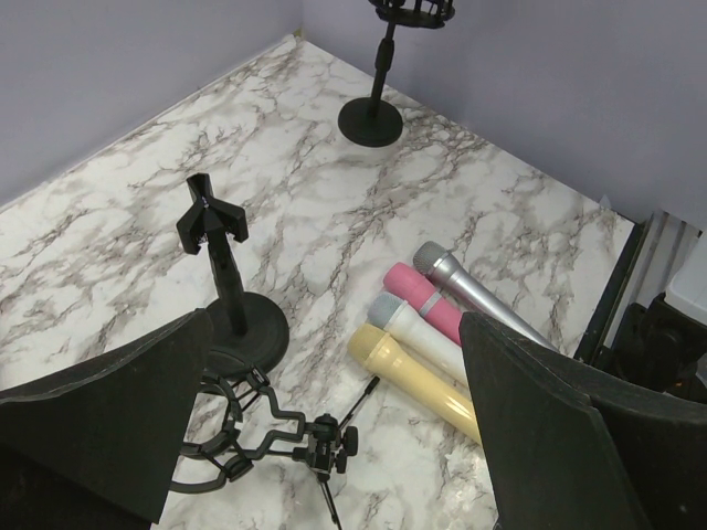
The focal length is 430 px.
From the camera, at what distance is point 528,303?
0.59 m

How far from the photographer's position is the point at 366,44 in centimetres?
81.8

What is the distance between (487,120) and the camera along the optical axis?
772 millimetres

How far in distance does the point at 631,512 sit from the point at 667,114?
0.72m

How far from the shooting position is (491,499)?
17.76 inches

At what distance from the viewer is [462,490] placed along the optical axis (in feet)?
1.49

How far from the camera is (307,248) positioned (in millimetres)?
589

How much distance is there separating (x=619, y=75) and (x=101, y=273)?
74.8 centimetres

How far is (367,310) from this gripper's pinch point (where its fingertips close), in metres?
0.40

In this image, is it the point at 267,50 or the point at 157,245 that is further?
the point at 267,50

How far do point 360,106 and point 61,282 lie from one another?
20.40 inches

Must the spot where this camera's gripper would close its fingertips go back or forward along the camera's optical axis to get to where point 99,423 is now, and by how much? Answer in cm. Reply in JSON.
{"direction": "back", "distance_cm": 6.3}

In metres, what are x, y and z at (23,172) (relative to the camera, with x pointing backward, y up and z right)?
(-0.574, 0.131, -0.446)

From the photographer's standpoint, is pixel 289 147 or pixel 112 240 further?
pixel 289 147

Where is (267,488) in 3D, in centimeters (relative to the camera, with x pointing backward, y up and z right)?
(-43.2, -22.0, -8.9)

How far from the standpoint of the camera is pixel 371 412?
0.48m

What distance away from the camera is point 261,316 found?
51.2 centimetres

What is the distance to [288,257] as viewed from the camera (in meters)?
0.58

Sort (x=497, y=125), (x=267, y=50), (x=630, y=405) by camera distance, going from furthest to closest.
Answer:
(x=267, y=50), (x=497, y=125), (x=630, y=405)

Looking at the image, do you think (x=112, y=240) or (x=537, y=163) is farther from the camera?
(x=537, y=163)

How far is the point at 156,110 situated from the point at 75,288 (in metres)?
0.33

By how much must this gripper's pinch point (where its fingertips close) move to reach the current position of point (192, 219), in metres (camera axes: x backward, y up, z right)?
(-0.175, 0.057, -0.117)

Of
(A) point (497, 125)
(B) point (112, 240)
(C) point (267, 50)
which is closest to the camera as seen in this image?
(B) point (112, 240)

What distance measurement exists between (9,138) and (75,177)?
8.7 cm

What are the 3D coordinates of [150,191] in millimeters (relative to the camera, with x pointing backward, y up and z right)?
(-609, 112, -291)

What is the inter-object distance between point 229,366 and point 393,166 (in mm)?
401

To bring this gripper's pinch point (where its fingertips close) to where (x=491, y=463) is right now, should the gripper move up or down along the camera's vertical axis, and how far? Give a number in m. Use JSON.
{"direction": "down", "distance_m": 0.035}
